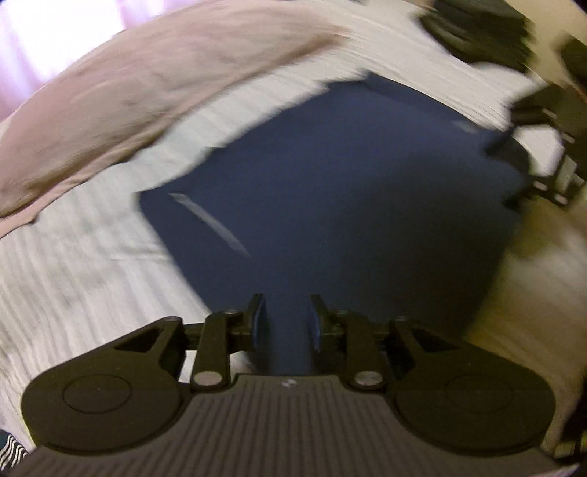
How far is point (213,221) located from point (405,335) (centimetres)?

20.9 cm

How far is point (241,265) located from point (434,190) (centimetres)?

20.4 cm

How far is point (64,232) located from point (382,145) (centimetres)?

38.4 cm

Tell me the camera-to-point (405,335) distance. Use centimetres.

8.2 cm

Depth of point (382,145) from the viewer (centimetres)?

28.6 cm

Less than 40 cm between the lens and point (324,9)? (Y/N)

N

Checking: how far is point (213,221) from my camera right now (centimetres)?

25.1 cm

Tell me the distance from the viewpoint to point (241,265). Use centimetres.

22.8 cm

